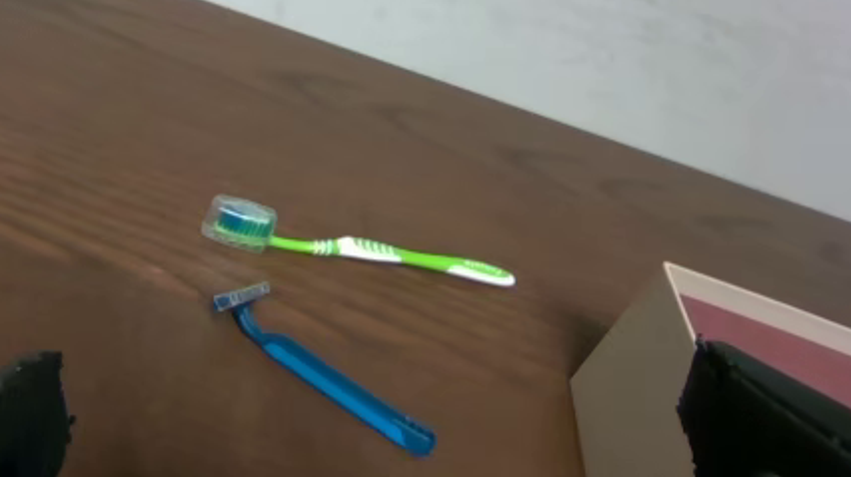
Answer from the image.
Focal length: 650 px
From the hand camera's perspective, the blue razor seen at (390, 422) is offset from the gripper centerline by 157 millimeters down.
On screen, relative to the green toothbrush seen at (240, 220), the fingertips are lower.
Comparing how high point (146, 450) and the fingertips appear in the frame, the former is lower.
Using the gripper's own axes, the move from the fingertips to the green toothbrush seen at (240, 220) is 64 millimeters left, 111 millimeters down and 220 millimeters forward.
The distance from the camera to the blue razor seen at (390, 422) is 281 millimeters.
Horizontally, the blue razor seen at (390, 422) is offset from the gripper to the right.
